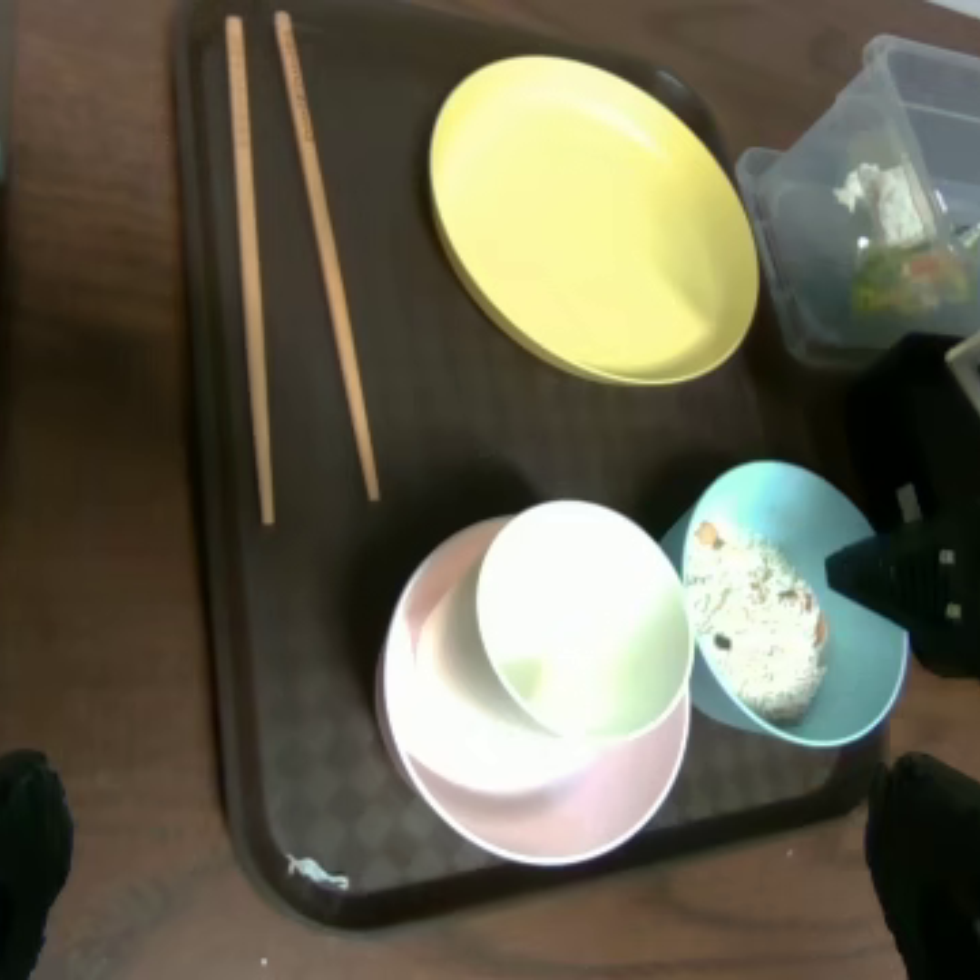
**Which way and how far, horizontally and vertically, to line the fingers up with the pink dish at 559,820?**
Move 3.4 centimetres right and 16.6 centimetres down to align with the pink dish at 559,820.

**How far across, left or right, is the plate at 592,213 from the jaws?**
6.6 centimetres right to line up with the plate at 592,213.

**From the tips of the fingers, how far is it to the wooden chopstick at 341,322?**
Approximately 30.0 centimetres.

**Tell me how far into the scene the light blue bowl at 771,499 sits, measured from the camera.**
About 40.6 centimetres from the camera.

**If the gripper moves 7 centimetres in the direction it points, is it still short of the pink dish at 559,820, or not?**
Yes.

**side-to-side offset of the light blue bowl from fingertips**
From here, 14.2 centimetres right.

